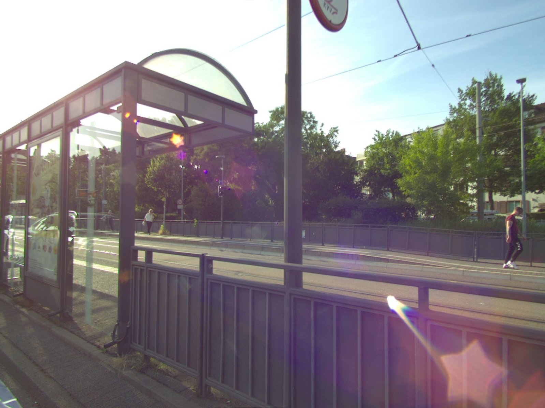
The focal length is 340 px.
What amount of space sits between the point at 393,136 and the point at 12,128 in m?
32.1

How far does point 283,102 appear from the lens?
1.95 m

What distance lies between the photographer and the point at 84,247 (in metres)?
16.5

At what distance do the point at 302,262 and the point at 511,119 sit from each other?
1362 inches

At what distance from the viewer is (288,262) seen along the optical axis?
11.9 metres

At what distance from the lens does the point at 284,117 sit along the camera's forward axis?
6.59 ft

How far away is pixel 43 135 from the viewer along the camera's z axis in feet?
13.7

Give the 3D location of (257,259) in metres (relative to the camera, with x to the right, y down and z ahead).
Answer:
(-0.55, 1.96, 12.28)

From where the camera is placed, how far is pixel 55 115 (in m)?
4.04

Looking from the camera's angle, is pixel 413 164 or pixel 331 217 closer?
pixel 413 164

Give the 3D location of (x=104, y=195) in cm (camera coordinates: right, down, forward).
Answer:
(-2427, -118, 4754)

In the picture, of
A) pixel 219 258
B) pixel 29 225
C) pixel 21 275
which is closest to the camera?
pixel 29 225

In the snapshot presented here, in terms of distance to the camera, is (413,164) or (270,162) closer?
(413,164)

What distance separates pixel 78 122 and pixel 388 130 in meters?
32.7

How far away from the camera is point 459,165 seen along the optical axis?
2369 centimetres

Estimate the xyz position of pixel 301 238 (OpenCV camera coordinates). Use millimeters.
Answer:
(1312, 1550, 15755)

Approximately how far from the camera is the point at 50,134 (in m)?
4.03

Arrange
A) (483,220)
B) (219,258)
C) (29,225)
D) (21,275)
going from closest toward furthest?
(29,225)
(21,275)
(219,258)
(483,220)

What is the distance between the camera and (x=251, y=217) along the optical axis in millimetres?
32725

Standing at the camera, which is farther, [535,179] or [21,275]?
[535,179]

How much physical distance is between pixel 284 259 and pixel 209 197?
2049 cm

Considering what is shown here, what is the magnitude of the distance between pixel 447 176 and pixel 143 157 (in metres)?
21.3

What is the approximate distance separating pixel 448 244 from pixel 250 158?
21.7 m
